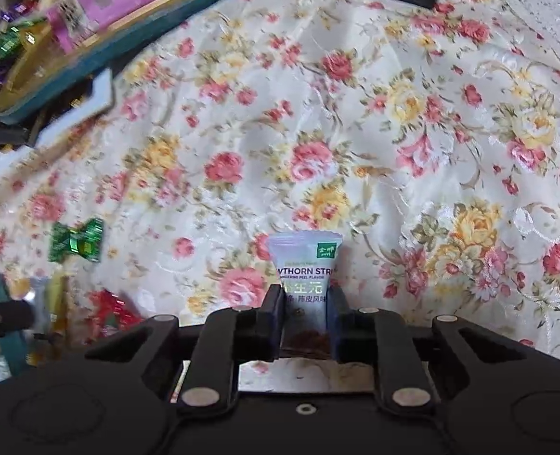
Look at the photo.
[request] the spot at pixel [228, 171] further from lens than the spot at pixel [517, 253]
A) Yes
B) No
[reply] A)
[request] how far away is the spot at pixel [558, 260] from the camera in this shot
A) 11.2 cm
B) 5.6 cm
C) 16.0 cm
D) 7.9 cm
[reply] C)
[request] How far does the camera sit from the spot at pixel [503, 48]?
A) 35.7 cm
B) 65.7 cm
C) 10.6 cm
D) 19.4 cm
[reply] D)
[request] Next: the spot at pixel [124, 69] or the spot at pixel [230, 302], which is closer to the camera?
A) the spot at pixel [230, 302]
B) the spot at pixel [124, 69]
[reply] A)
[request] From the camera, how far is the spot at pixel [67, 194]?
A) 12.8 cm
B) 26.9 cm
[reply] B)
[request] What's the spatial distance between the spot at pixel [230, 302] and the spot at pixel [228, 171]?
A) 8.0 cm
B) 55.2 cm
C) 15.2 cm
D) 29.0 cm
[reply] A)
